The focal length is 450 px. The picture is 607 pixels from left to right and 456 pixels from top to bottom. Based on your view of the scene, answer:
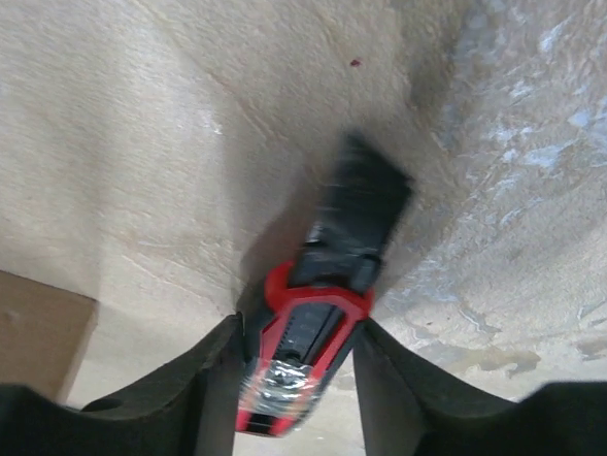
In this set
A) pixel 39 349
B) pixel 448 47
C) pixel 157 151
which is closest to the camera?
pixel 448 47

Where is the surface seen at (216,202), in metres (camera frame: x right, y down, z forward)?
(-0.021, -0.006, 0.109)

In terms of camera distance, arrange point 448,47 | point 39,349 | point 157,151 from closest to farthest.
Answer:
point 448,47, point 157,151, point 39,349

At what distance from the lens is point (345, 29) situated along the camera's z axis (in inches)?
2.92

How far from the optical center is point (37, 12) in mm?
76

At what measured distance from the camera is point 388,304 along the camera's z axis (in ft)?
0.45

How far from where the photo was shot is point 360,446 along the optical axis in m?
0.26

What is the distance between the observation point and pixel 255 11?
0.07 m

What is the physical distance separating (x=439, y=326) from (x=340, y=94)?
93mm

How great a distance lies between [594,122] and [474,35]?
3.1 centimetres

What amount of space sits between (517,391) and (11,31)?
20.2cm

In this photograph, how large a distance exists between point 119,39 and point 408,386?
0.265ft

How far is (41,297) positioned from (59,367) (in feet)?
0.08

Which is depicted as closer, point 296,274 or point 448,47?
point 448,47

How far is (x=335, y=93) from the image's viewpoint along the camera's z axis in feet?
0.27

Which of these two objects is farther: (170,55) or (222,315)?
(222,315)

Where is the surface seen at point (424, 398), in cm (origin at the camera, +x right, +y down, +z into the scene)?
(2.0, 2.8, 7.3)

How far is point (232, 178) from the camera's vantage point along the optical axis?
102 mm

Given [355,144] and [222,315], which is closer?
[355,144]

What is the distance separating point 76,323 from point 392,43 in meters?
0.13

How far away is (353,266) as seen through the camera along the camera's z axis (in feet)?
0.36

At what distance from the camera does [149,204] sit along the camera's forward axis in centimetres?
11.1

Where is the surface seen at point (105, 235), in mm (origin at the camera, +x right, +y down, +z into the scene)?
(-54, 2, 122)
